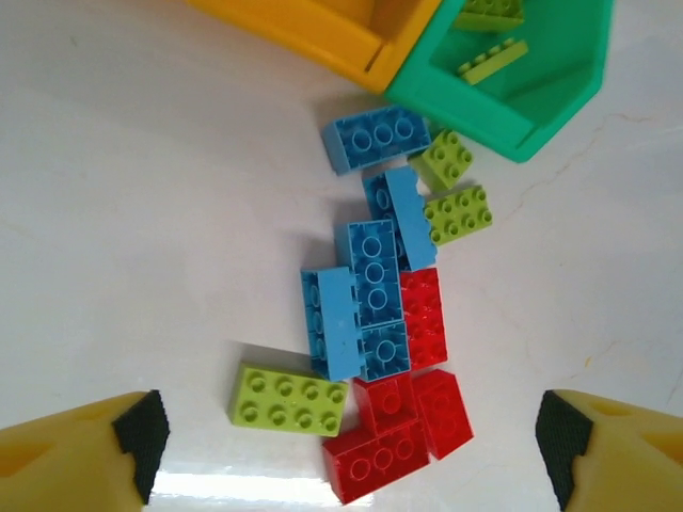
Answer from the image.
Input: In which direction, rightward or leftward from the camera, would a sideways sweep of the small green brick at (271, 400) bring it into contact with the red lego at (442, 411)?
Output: Rightward
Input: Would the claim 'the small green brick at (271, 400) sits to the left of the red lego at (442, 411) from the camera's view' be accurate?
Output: Yes
